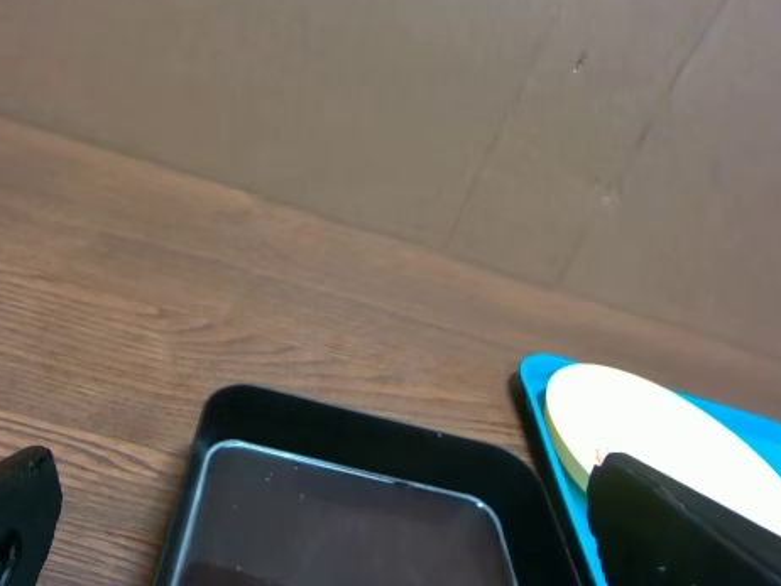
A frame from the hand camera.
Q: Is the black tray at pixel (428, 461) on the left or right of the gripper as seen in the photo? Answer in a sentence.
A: Relative to the end effector, the black tray at pixel (428, 461) falls on the right.
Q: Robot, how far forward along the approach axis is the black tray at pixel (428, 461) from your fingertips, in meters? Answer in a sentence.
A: Depth-wise, along the approach, the black tray at pixel (428, 461) lies in front of the fingers by 0.164 meters.
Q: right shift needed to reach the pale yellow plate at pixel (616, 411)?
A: Yes
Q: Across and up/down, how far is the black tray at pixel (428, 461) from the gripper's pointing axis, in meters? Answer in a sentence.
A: To line the gripper up with the black tray at pixel (428, 461) in its own frame, it should move 0.058 meters right and 0.155 meters down.
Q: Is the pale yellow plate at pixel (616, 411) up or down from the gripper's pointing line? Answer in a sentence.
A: For pointing at the pale yellow plate at pixel (616, 411), the required vertical shift in the gripper frame is down.
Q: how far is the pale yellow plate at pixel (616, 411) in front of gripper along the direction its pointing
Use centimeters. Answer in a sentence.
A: The gripper's remaining advance to be level with the pale yellow plate at pixel (616, 411) is 28.4 centimeters.
